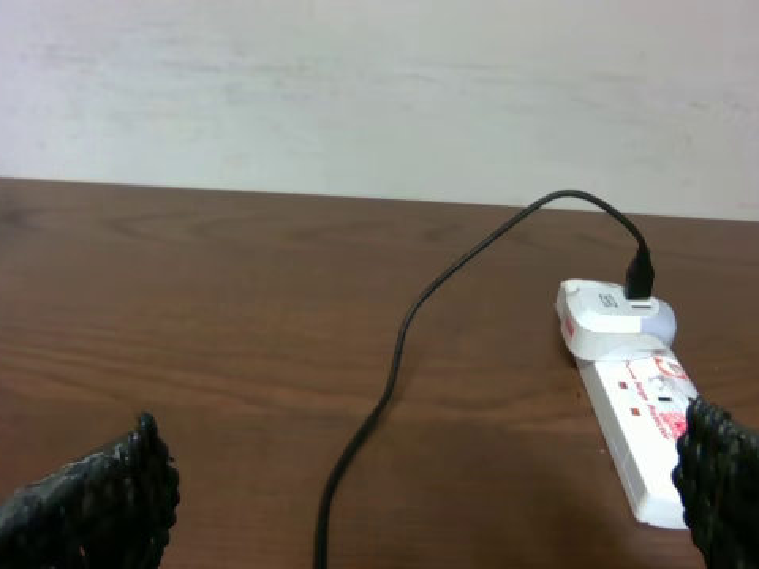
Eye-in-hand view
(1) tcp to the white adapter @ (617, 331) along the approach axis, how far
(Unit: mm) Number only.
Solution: 218
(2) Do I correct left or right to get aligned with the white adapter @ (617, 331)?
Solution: right
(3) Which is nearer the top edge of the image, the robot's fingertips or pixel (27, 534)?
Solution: the robot's fingertips
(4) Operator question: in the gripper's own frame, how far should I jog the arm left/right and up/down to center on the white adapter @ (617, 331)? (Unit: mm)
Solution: 130 right and 95 down
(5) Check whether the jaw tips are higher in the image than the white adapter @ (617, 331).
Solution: no
